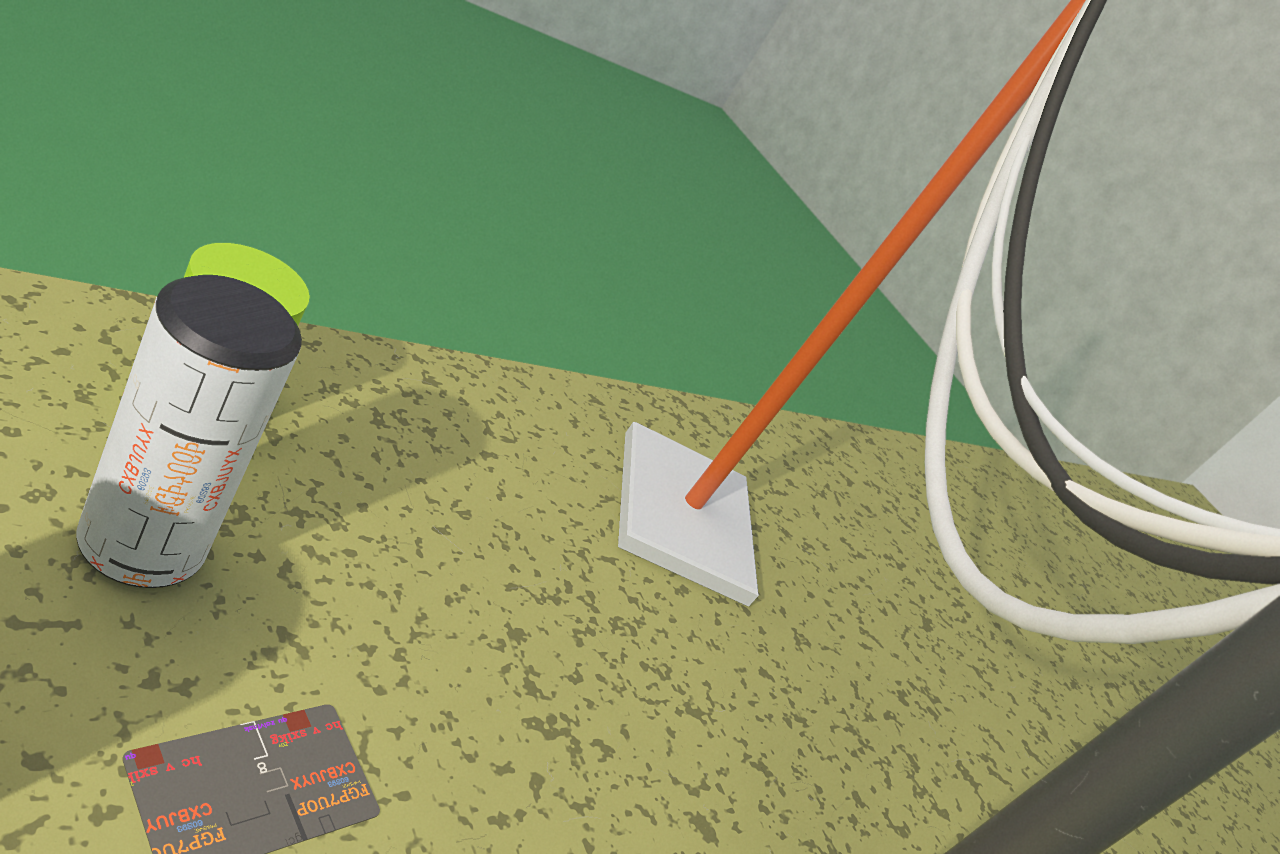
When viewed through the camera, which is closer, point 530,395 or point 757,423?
point 757,423

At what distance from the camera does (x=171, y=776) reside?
37.9cm

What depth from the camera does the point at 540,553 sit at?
58.3 centimetres

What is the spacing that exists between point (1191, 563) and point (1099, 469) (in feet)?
0.191

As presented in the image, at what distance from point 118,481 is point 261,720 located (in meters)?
0.111

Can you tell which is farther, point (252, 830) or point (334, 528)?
point (334, 528)

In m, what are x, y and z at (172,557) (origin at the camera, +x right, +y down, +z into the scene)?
(-0.194, 0.054, 0.422)

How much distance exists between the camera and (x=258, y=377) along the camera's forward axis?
1.227 ft

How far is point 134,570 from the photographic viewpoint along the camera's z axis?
1.377 feet

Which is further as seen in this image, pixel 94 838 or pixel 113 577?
pixel 113 577

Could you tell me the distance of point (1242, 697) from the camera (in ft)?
0.823

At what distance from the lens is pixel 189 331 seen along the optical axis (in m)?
0.361

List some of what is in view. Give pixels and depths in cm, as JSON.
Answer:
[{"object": "card", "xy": [250, 785], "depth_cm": 39.2}]

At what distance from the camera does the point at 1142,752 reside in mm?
267

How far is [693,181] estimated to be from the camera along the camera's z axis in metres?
3.360

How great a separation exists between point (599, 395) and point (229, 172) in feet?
4.798

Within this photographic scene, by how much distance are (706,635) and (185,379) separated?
0.345 meters

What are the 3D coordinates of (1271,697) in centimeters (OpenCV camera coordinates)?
(15.4, 6.6, 24.7)
